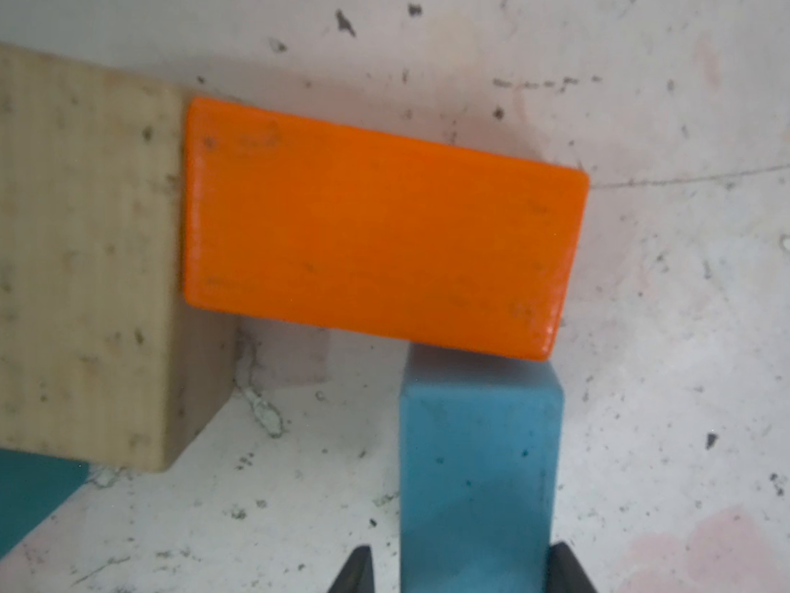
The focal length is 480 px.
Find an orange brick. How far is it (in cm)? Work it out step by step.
Location: (344, 227)
Endpoints: (186, 199), (568, 273)
Span in the image = √((568 - 186)² + (273 - 199)²) = 389 px
Actual span ≈ 5.8 cm
Depth = focal length × actual span / span in the image = 480 × 5.8 / 389 = 7.2 cm
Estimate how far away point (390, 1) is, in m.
0.092
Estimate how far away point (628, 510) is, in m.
0.123
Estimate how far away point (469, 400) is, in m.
0.082
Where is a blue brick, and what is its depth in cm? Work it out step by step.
Location: (478, 403)
Endpoints: (401, 502), (551, 515)
Span in the image = √((551 - 401)² + (515 - 502)²) = 151 px
Actual span ≈ 2.7 cm
Depth = focal length × actual span / span in the image = 480 × 2.7 / 151 = 8.6 cm
